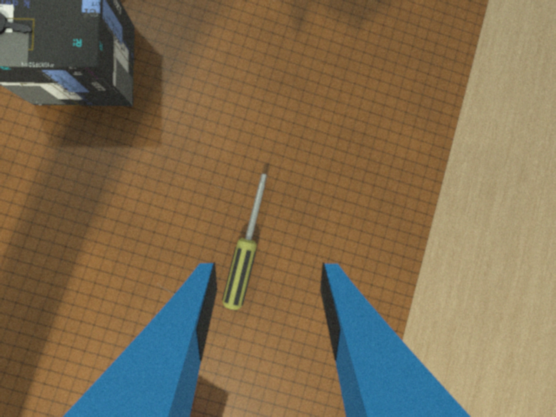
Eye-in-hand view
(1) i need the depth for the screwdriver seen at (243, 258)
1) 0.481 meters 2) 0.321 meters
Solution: 2)
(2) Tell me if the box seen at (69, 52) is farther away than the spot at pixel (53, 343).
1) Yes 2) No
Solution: 2)
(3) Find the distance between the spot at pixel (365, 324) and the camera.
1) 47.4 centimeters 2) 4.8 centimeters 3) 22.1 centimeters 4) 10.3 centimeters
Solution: 4)
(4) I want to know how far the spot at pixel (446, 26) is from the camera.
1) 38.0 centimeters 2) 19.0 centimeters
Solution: 1)
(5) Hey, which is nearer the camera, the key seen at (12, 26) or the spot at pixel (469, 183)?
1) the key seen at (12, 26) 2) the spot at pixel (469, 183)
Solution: 1)
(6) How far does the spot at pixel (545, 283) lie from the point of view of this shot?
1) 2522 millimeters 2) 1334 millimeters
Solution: 2)
